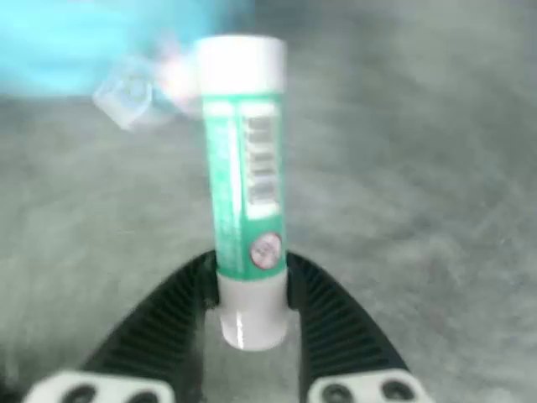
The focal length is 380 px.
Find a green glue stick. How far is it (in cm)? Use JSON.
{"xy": [241, 67], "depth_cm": 9.4}
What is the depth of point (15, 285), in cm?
21.0
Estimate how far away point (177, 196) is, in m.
0.19
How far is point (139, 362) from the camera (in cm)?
7.8
